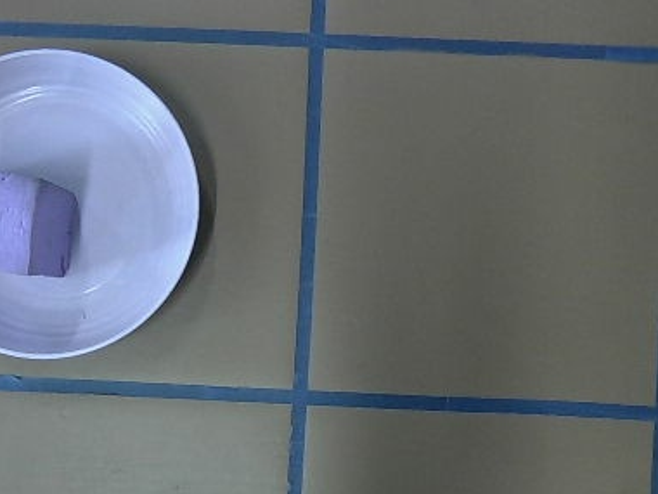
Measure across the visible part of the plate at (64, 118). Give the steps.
Physical span ≈ 20.0 cm
Edge pixels: (45, 49), (45, 357)
Span in the image = 357 - 49 = 308 px
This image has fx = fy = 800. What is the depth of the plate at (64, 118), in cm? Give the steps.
Depth = focal length × physical span / span in the image = 800 × 20.0 / 308 = 51.9 cm
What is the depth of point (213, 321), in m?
0.537
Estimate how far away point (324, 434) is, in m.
0.535
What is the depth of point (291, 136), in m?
0.537
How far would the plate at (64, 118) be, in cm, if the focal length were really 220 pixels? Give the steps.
Depth = focal length × physical span / span in the image = 220 × 20.0 / 308 = 14.3 cm
